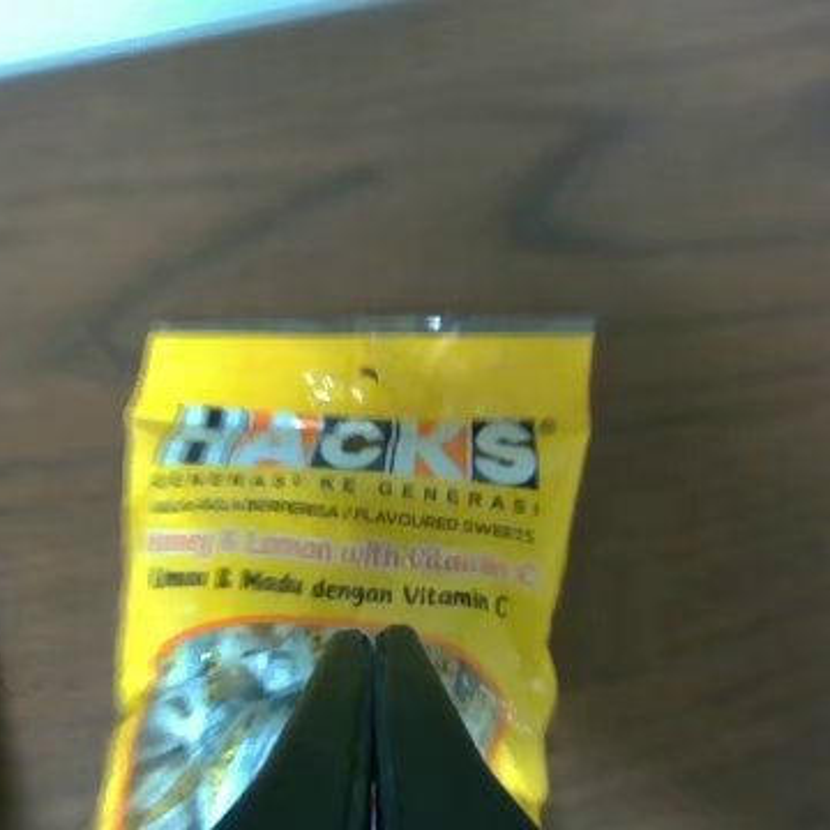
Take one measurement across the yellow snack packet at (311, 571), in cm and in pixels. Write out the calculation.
True size: about 9.5 cm
Endpoints: (128, 558), (556, 590)
Size in the image = sqrt((556 - 128)^2 + (590 - 558)^2) = 429 px
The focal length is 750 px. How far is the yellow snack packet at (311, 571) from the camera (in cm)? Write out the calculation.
Depth = focal length * true size / size in the image = 750 * 9.5 / 429 = 16.6 cm
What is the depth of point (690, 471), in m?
0.191
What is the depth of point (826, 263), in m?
0.206
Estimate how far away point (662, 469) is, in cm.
19.1
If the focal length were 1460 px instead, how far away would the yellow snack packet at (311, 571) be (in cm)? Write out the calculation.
Depth = focal length * true size / size in the image = 1460 * 9.5 / 429 = 32.3 cm
